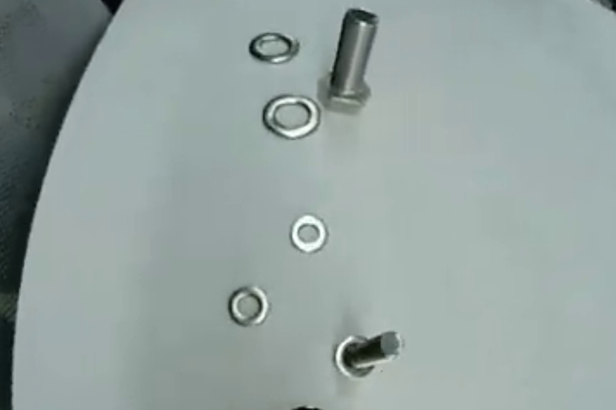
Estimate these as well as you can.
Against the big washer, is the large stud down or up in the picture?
Up.
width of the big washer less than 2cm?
No.
